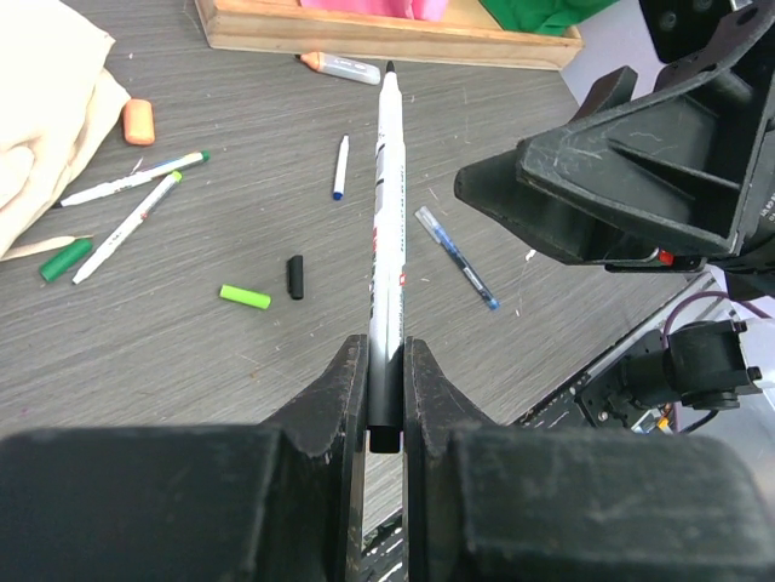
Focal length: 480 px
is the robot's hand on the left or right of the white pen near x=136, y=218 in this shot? Right
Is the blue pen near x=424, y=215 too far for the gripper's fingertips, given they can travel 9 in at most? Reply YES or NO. YES
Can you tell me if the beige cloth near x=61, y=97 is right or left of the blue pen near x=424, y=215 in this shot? Left
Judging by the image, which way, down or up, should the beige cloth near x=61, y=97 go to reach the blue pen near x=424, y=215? Down
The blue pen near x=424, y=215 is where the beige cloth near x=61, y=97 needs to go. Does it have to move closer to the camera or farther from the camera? Farther
